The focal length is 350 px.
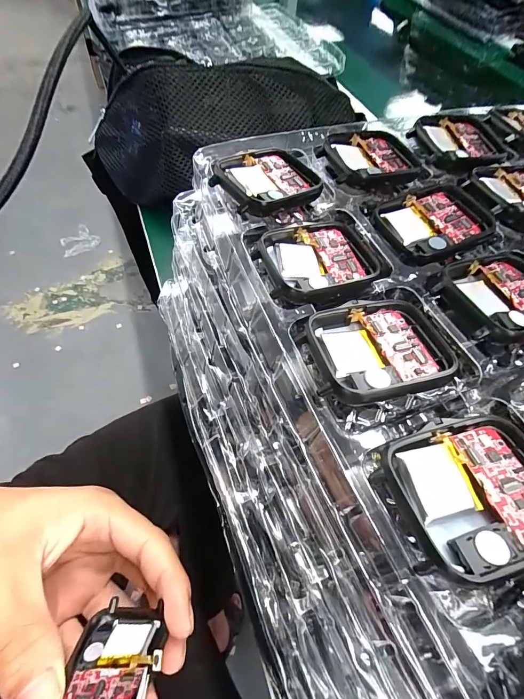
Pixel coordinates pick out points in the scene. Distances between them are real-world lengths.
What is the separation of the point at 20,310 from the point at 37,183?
655 mm

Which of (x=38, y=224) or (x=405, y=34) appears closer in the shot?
(x=405, y=34)

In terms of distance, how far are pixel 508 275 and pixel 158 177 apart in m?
0.300

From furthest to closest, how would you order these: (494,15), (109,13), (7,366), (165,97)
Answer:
(7,366), (494,15), (109,13), (165,97)

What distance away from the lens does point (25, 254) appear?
1243 millimetres

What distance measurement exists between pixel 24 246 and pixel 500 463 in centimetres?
150.8

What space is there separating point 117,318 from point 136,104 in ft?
2.951

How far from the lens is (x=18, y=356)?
105.2cm

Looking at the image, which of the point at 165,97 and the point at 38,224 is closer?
the point at 165,97

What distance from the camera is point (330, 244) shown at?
0.496 feet

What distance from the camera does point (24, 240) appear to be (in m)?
1.241

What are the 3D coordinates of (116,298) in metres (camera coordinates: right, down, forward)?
(-0.488, -0.171, 1.185)

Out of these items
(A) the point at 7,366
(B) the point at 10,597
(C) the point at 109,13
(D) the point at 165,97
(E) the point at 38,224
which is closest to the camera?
(B) the point at 10,597

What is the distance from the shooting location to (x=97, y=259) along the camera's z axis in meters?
1.278

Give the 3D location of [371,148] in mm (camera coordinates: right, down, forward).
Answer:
(58, -106, 185)

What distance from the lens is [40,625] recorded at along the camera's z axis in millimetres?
143

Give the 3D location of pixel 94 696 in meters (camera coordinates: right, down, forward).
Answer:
(-0.068, 0.141, 0.144)

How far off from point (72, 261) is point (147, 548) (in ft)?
4.375

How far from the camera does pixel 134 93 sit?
0.312 meters

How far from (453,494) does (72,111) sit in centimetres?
224.1

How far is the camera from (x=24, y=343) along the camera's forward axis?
1.071 metres

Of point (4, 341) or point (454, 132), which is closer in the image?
point (454, 132)

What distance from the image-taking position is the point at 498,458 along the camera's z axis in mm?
100
